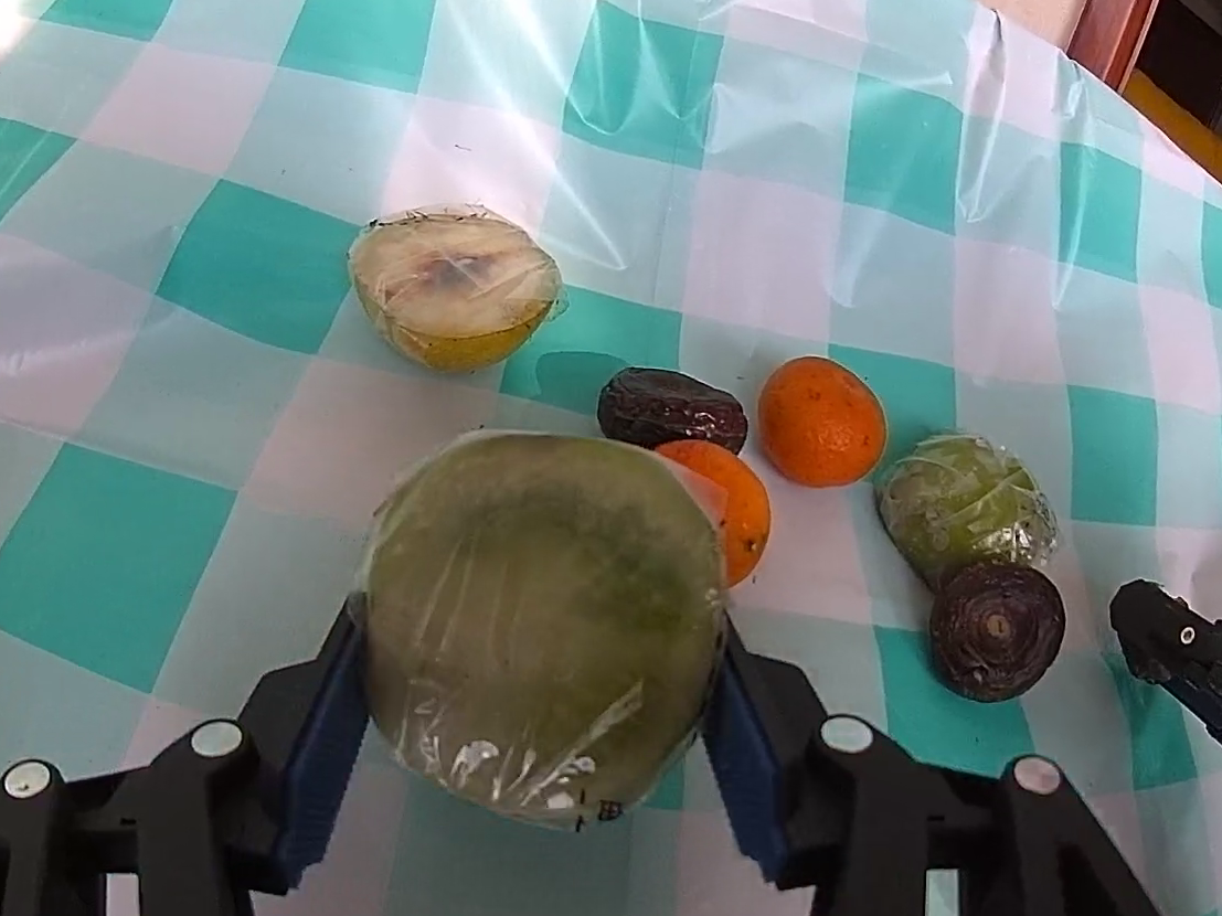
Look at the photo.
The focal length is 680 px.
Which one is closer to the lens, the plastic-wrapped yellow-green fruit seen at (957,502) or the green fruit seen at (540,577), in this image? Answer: the green fruit
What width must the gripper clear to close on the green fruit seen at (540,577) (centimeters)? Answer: 5 centimeters
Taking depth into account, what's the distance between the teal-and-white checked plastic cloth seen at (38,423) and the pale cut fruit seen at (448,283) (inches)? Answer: 5 inches
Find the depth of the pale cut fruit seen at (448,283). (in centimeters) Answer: 19 centimeters
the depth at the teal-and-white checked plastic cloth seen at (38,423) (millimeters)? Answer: 157 millimeters
